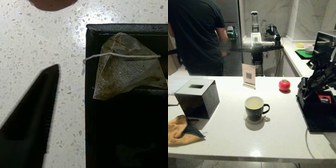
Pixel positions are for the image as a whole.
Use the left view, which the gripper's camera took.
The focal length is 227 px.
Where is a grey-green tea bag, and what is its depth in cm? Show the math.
Location: (126, 69)
Opposite edges: (97, 69), (159, 56)
Span in the image = sqrt((159 - 97)^2 + (69 - 56)^2) = 63 px
Real span: about 3.6 cm
Distance from the camera = focal length * real span / span in the image = 227 * 3.6 / 63 = 13.0 cm
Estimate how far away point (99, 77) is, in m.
0.13
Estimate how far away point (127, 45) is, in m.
0.12
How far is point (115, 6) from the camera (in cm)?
22.2
